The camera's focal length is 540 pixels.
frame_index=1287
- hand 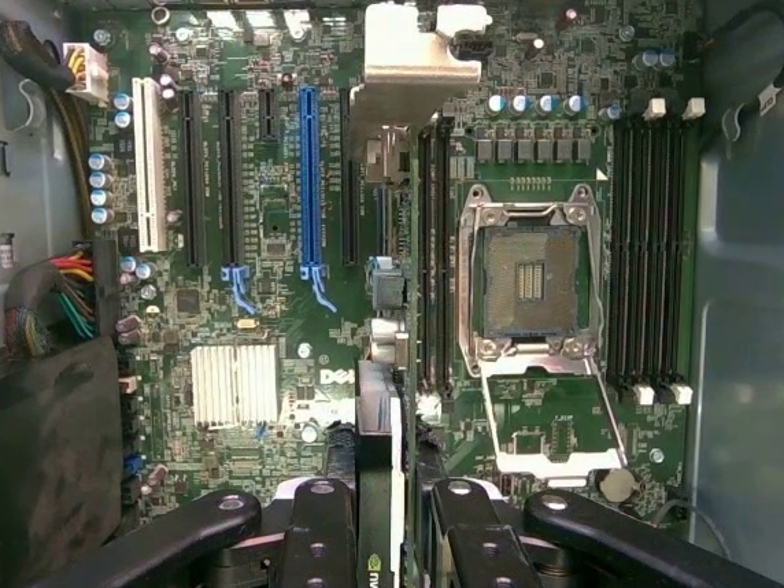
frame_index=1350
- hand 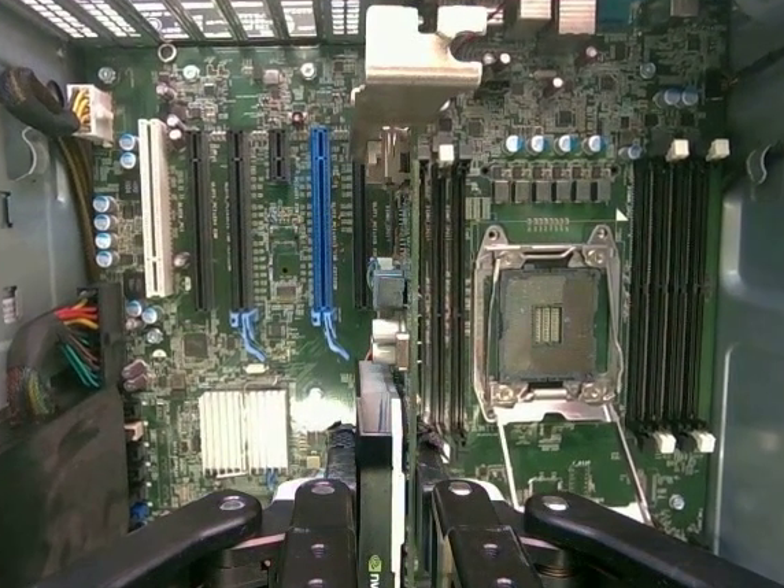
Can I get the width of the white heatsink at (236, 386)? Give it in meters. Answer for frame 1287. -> ~0.045m.
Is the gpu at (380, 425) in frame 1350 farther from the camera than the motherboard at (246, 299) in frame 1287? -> No.
